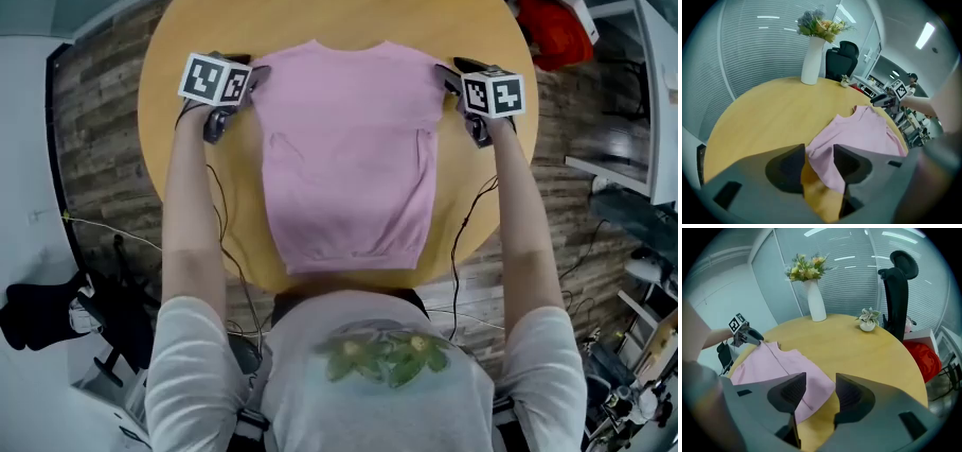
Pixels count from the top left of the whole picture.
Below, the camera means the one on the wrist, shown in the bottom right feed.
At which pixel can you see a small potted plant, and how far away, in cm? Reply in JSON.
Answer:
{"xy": [867, 324], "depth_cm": 19.1}

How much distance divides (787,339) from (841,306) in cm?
74.0

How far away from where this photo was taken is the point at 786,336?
347mm

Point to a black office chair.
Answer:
(898, 293)

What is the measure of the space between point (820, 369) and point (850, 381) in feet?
0.329

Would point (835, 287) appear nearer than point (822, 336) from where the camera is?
No

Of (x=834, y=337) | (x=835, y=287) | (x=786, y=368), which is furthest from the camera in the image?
(x=835, y=287)

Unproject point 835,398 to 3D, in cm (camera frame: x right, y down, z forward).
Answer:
(3.1, 11.3, 10.6)

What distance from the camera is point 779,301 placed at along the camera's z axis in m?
1.084

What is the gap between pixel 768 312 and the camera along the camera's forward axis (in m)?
1.393

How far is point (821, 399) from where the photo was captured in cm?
10.6

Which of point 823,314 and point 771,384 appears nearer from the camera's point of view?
point 771,384

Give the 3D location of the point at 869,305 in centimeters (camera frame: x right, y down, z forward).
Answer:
(55.0, -39.6, 58.4)

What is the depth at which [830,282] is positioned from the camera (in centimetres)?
59.3

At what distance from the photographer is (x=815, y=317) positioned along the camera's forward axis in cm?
38.3

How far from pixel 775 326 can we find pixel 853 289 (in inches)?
77.53

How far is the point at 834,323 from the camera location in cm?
33.7

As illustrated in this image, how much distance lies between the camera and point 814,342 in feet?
0.826

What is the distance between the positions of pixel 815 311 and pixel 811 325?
0.294 ft
